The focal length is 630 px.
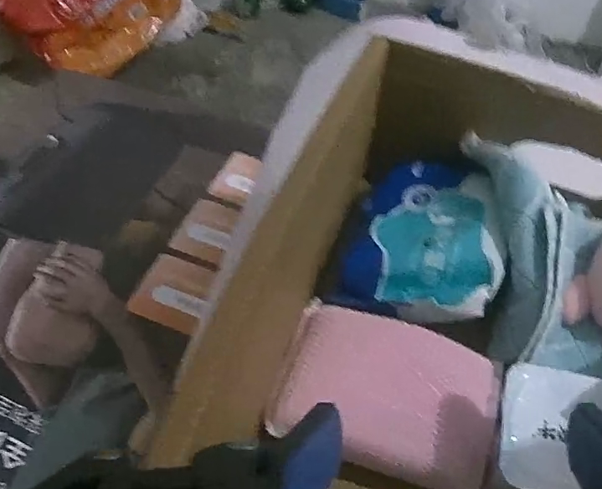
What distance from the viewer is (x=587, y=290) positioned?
0.34 metres

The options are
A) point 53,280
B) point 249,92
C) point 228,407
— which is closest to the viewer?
point 228,407

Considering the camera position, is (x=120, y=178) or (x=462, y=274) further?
(x=120, y=178)

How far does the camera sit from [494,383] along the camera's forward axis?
0.31 m

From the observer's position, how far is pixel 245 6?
1.55m

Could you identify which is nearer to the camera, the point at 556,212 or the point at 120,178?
the point at 556,212

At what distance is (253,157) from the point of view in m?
0.53

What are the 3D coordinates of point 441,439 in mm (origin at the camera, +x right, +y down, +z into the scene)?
(63, 91, 276)

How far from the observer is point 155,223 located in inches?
18.50

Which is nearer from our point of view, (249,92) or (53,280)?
(53,280)

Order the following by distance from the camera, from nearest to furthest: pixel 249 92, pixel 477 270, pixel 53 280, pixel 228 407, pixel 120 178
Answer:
pixel 228 407, pixel 477 270, pixel 53 280, pixel 120 178, pixel 249 92

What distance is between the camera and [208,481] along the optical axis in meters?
0.09

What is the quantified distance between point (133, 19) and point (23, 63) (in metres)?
0.28

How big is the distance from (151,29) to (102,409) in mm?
1197

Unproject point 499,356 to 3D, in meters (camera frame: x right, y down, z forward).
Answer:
(0.107, 0.062, 0.326)

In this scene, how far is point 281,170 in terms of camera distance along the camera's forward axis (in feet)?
1.65

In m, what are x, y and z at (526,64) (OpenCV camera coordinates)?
(0.238, -0.200, 0.630)

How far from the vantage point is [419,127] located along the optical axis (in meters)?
0.40

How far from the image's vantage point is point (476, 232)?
335 millimetres

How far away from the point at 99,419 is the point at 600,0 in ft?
5.82

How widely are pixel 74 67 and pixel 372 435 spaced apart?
1212 millimetres

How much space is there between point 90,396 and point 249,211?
0.19m

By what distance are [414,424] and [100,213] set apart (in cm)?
30.4
